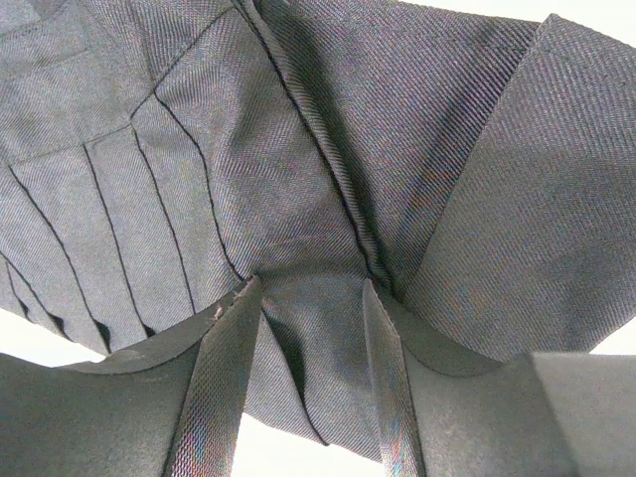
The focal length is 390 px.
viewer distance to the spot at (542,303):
12.2 centimetres.
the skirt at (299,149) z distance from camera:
13.6 centimetres.
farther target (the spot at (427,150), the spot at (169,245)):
The spot at (169,245).
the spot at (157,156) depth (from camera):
16.7 centimetres.
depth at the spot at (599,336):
11.9 centimetres.
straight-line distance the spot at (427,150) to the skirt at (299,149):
4.3 centimetres.
